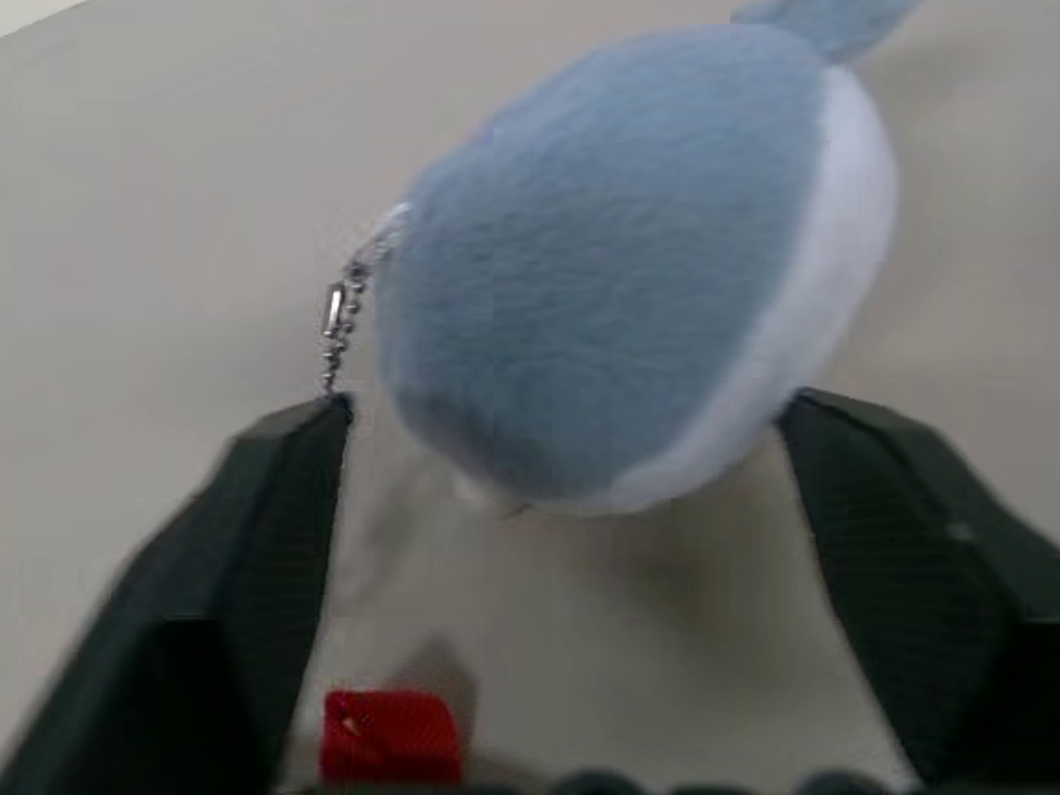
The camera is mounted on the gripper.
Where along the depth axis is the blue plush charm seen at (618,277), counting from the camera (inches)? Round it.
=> The blue plush charm seen at (618,277) sits about 4 in away.
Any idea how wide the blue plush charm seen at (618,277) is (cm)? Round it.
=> About 6 cm.
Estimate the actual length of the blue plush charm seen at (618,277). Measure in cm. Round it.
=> around 8 cm
